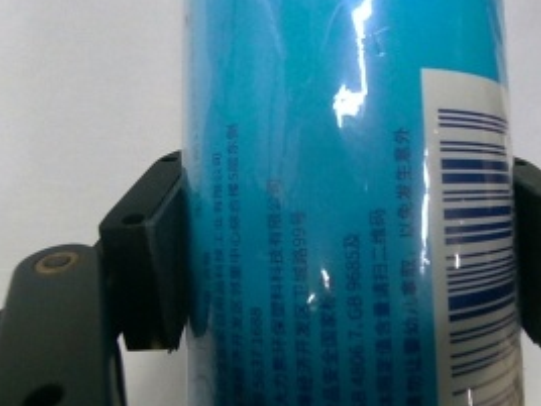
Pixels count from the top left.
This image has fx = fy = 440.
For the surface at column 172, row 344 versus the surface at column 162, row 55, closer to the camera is the surface at column 172, row 344.
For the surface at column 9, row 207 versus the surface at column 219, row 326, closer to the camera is the surface at column 219, row 326.
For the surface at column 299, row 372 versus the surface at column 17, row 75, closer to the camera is the surface at column 299, row 372.
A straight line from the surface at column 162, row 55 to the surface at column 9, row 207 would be 0.073 m long.
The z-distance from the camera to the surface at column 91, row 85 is 0.156 m.
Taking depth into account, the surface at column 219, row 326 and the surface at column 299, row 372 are 0.017 m apart.
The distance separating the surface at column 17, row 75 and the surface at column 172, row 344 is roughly 0.118 m.
